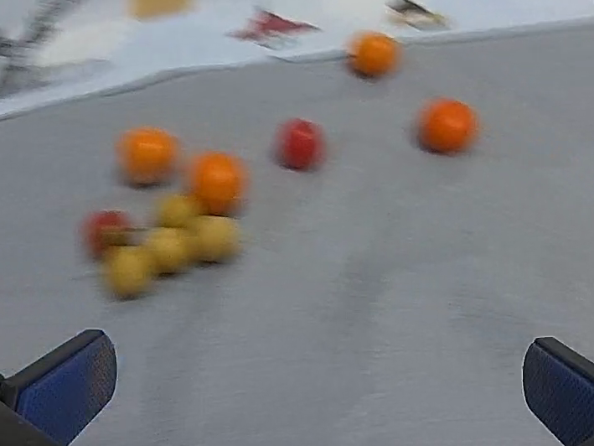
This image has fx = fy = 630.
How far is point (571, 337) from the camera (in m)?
0.281
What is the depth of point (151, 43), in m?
0.552
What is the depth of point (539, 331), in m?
0.287
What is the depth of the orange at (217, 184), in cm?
37.1
